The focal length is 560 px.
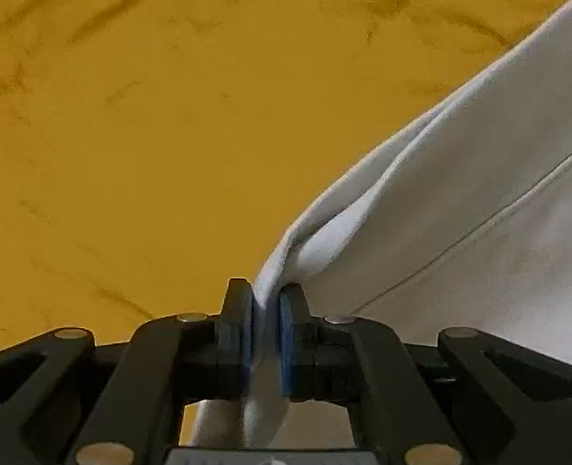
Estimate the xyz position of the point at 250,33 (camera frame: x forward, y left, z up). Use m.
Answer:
(0.440, 0.029, 0.164)

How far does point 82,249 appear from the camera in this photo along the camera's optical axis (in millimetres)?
377

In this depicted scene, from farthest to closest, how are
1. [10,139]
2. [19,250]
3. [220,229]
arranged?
[10,139], [19,250], [220,229]

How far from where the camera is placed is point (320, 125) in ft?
1.077

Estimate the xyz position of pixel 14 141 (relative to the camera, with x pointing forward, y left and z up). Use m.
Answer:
(0.593, 0.319, 0.100)

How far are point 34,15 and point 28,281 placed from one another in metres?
0.677

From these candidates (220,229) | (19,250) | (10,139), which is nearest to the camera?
(220,229)

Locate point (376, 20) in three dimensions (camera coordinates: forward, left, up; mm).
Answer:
(360, -64, 144)

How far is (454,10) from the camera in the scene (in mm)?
323

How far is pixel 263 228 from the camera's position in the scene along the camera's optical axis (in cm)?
30.1

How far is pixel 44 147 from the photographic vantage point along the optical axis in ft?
1.737

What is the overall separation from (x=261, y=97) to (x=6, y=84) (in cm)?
58.1

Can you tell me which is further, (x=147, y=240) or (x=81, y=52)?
(x=81, y=52)

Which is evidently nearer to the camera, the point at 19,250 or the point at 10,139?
the point at 19,250

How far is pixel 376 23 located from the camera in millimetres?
360

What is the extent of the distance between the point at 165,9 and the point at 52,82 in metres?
0.183

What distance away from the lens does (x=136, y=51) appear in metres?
0.552

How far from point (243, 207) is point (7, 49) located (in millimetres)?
727

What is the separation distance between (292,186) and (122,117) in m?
0.232

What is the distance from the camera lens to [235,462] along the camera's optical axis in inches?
2.53

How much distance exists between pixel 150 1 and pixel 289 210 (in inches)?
18.19

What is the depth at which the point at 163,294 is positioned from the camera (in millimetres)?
308
